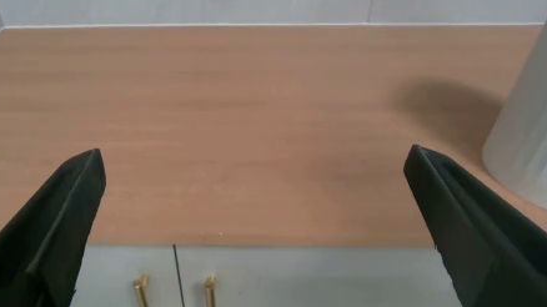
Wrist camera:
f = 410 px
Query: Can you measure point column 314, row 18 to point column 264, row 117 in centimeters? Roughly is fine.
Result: 42 centimetres.
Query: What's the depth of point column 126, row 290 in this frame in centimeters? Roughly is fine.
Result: 45 centimetres.
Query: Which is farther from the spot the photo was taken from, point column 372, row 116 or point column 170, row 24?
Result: Point column 170, row 24.
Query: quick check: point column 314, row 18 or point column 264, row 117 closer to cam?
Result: Point column 264, row 117.
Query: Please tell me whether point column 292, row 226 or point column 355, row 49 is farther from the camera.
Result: Point column 355, row 49.
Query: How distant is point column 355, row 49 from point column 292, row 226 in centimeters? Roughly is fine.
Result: 51 centimetres.
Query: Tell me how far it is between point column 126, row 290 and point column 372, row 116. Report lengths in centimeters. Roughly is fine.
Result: 41 centimetres.
